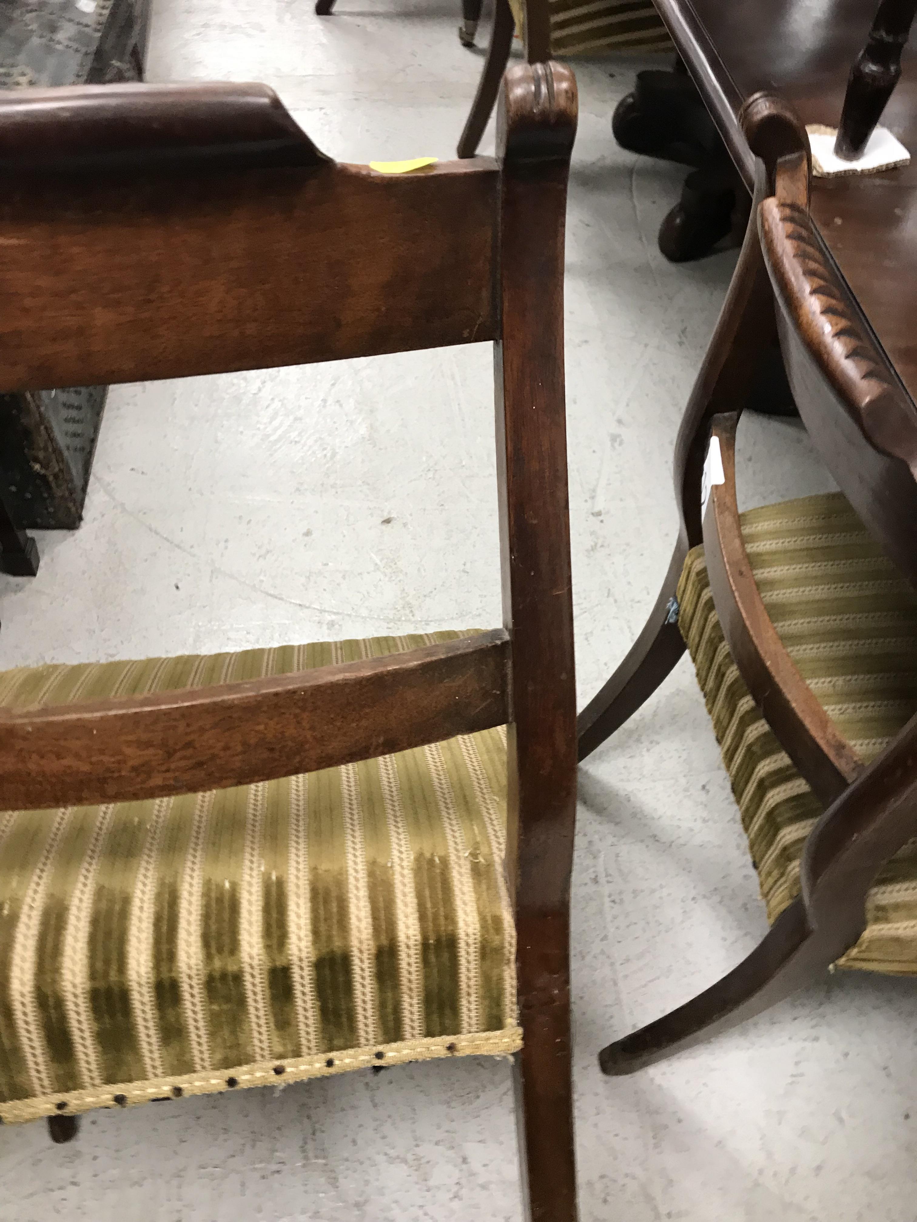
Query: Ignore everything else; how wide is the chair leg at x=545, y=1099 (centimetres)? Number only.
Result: 4.0
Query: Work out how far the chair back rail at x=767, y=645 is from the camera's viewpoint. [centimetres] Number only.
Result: 103.8
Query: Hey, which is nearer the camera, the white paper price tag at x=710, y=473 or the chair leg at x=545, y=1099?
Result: chair leg
